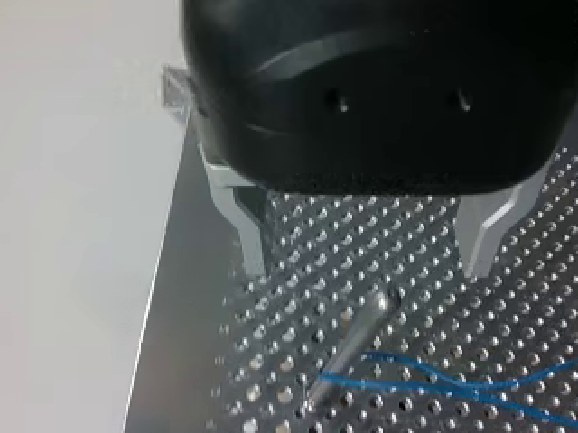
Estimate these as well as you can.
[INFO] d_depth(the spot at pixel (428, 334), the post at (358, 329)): 142 mm
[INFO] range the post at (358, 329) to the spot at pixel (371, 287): 160 mm
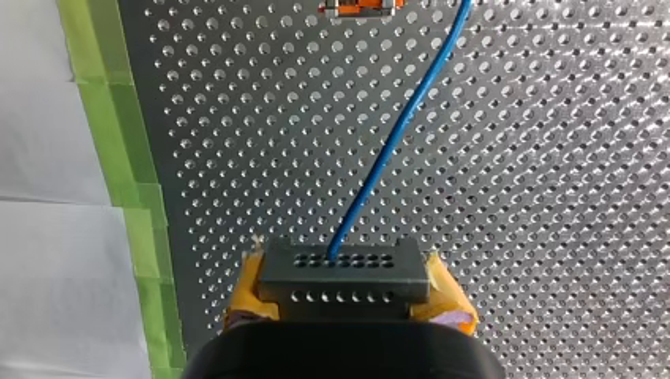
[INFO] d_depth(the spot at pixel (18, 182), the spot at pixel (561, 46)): 78 mm
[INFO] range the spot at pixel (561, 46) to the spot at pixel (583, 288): 246 mm
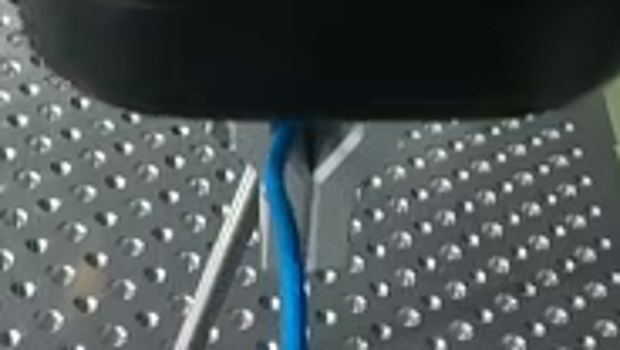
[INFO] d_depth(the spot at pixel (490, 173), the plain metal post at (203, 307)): 175 mm
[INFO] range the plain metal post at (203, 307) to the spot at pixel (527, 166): 229 mm
